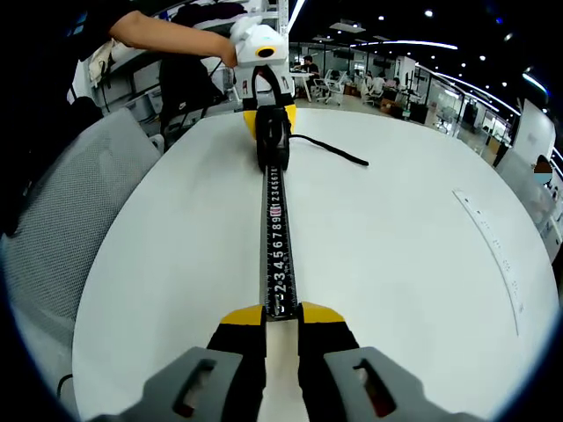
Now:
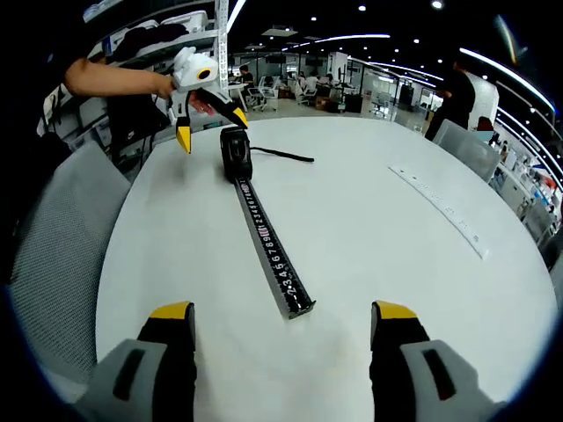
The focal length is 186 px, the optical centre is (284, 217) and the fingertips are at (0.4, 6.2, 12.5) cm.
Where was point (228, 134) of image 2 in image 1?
[265, 112]
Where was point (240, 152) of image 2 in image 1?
[274, 133]
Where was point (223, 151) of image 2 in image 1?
[257, 130]
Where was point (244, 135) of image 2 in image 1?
[282, 116]
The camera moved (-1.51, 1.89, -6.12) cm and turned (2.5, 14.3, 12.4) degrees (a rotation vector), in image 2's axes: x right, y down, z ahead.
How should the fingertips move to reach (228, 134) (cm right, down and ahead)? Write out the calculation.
Same point in image 1: (265, 112)
Lens distortion: too large to triangulate
Depth ≈ 27.3 cm
Right of the camera ≈ -9.2 cm
Down from the camera ≈ -13.5 cm
Offset = (right, down, depth) − fingertips = (-9.2, -13.5, 27.3) − (0.4, 6.2, 12.5) = (-9.6, -19.7, 14.8) cm
Would closing now pinch that exact spot? no
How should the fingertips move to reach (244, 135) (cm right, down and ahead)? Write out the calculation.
Same point in image 1: (282, 116)
Lens distortion: too large to triangulate
Depth ≈ 27.9 cm
Right of the camera ≈ -6.7 cm
Down from the camera ≈ -13.4 cm
Offset = (right, down, depth) − fingertips = (-6.7, -13.4, 27.9) − (0.4, 6.2, 12.5) = (-7.1, -19.6, 15.4) cm
Would closing now pinch that exact spot? no
